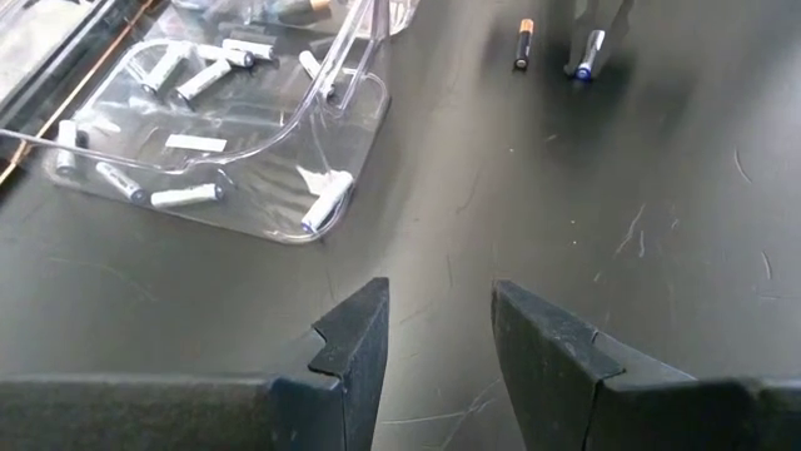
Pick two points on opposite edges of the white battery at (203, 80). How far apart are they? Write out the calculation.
Real size ~ 4.5 cm
Endpoints: (180, 97), (228, 62)
Size in pixels = sqrt((228 - 180)**2 + (97 - 62)**2) = 59 px
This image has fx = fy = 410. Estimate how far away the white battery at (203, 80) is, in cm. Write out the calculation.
Distance = focal length * real size / size in pixels = 410 * 4.5 / 59 = 31.3 cm
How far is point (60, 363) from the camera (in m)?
0.234
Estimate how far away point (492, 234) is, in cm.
24.8
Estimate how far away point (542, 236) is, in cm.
24.5
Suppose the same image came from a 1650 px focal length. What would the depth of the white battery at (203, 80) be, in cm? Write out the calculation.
Distance = focal length * real size / size in pixels = 1650 * 4.5 / 59 = 125.8 cm
